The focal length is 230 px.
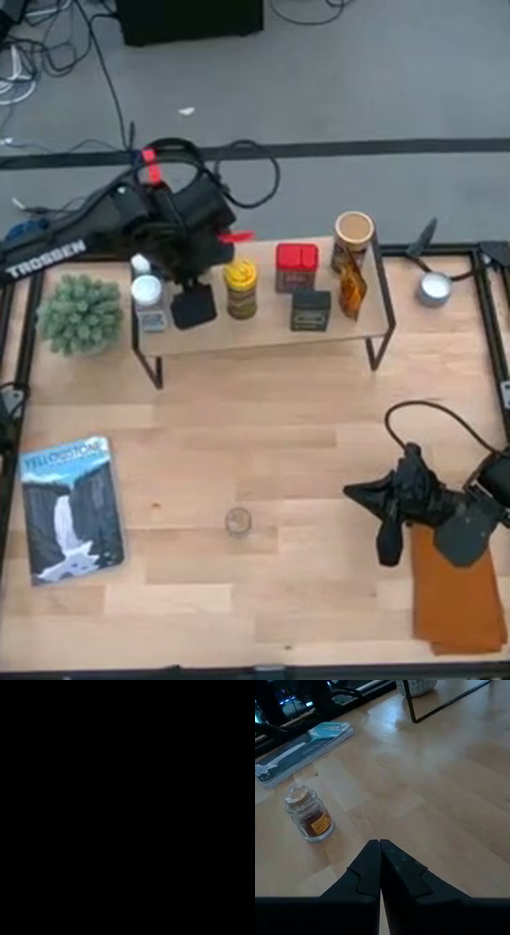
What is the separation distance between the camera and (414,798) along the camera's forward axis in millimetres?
282

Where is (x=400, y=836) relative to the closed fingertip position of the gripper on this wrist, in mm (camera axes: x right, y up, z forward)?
(19, -11, 135)

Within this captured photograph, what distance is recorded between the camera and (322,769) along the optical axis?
40.5 cm

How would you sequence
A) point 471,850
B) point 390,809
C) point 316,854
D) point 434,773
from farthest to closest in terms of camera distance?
point 434,773 → point 390,809 → point 316,854 → point 471,850

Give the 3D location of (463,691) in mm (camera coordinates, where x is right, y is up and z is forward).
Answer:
(163, 235, 485)

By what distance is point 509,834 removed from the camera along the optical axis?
215 mm

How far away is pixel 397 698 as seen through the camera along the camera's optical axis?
22.29 inches

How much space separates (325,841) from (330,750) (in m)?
0.244

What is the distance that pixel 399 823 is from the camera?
0.848 ft

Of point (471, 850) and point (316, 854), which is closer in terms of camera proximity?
point (471, 850)

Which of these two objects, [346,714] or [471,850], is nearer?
[471,850]

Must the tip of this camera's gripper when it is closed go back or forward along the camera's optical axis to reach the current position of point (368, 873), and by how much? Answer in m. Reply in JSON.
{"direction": "back", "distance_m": 0.040}

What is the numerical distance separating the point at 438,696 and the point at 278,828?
16.51 inches

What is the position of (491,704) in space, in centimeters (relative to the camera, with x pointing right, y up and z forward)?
(18.3, 17.5, 41.0)

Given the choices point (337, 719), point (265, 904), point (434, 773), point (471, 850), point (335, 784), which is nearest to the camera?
point (265, 904)

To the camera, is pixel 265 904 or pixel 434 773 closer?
pixel 265 904

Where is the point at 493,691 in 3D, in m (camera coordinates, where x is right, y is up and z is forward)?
(0.202, 0.214, 0.446)

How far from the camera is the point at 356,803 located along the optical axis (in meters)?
0.304

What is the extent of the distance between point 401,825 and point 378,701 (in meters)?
0.448

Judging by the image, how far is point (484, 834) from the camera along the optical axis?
0.725 ft

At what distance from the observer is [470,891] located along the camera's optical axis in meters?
0.186

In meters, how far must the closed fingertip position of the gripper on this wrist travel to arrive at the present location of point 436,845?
0.128

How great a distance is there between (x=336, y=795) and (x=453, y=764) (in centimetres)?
16.5

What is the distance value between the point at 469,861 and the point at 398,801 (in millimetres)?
112

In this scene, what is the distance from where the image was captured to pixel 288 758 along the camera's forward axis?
0.461 metres

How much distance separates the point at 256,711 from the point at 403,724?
0.720 m

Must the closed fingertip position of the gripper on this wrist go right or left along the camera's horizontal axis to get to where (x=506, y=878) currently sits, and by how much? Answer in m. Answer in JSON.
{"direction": "right", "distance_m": 0.096}
